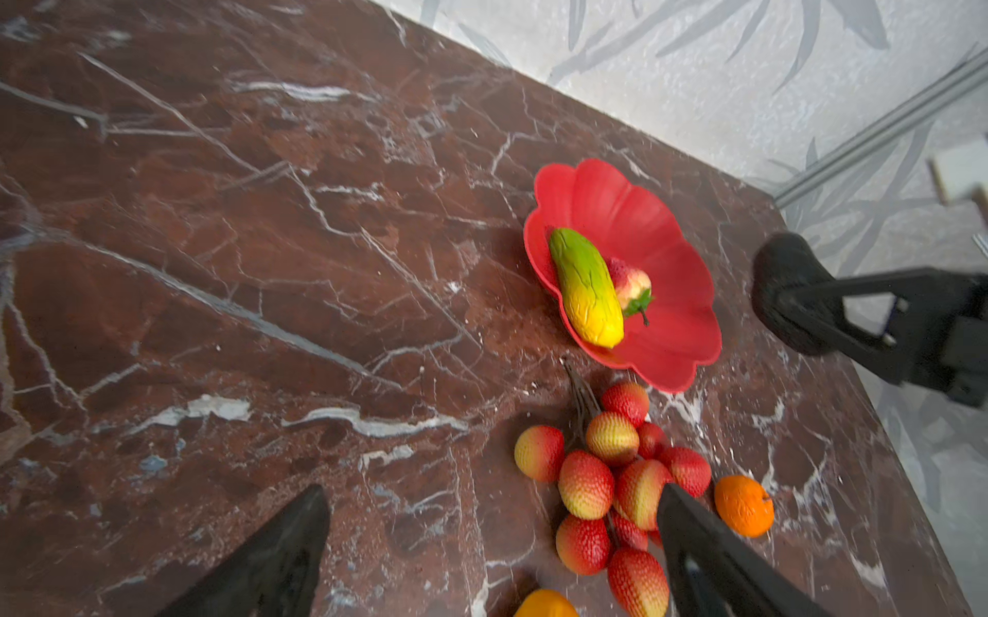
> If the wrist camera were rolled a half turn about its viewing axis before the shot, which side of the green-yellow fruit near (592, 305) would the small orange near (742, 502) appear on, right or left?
left
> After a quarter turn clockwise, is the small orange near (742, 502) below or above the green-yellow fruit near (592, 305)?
below
